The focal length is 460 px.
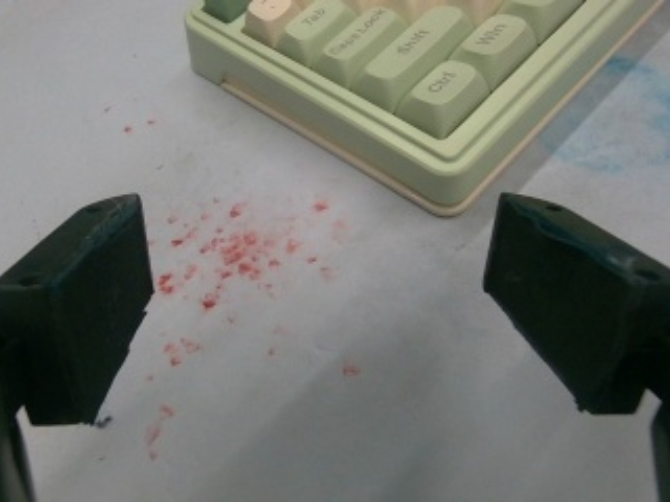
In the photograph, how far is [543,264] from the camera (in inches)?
3.46

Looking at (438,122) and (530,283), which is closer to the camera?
(530,283)

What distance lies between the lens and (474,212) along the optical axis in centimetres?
14.5

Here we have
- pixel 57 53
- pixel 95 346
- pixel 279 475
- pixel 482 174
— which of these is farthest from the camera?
pixel 57 53

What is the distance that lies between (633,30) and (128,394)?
20.6cm

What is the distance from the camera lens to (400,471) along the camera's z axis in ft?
0.370

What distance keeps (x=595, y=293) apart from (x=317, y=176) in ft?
0.348

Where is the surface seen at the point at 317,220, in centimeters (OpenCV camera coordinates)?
(-0.6, -1.0, 15.6)

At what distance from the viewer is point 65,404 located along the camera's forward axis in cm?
7.0

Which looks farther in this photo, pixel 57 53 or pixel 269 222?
pixel 57 53

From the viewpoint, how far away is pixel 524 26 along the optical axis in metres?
0.140

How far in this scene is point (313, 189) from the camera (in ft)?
0.535

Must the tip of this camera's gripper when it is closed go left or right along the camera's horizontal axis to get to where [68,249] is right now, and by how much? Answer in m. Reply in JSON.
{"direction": "left", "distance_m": 0.041}

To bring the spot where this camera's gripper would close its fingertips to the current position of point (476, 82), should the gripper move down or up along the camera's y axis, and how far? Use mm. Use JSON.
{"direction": "up", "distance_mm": 44}

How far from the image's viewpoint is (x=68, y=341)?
6.8cm

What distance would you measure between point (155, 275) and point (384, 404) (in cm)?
9.1

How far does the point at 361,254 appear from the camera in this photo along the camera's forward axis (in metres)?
0.146

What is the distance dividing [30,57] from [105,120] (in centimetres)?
10.3

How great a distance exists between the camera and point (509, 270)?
0.318 ft

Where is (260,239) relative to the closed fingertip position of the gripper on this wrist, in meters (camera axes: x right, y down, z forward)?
(-0.021, 0.000, 0.049)

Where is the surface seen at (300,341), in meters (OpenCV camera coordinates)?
(-0.011, 0.027, 0.135)

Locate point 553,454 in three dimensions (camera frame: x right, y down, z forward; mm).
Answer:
(50, 47, 109)

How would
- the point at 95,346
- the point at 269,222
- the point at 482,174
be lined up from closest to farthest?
the point at 95,346 → the point at 482,174 → the point at 269,222

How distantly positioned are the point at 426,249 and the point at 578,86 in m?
0.076

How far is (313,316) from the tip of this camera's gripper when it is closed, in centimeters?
3.9

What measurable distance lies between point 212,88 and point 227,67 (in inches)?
0.89

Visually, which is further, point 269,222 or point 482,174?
point 269,222
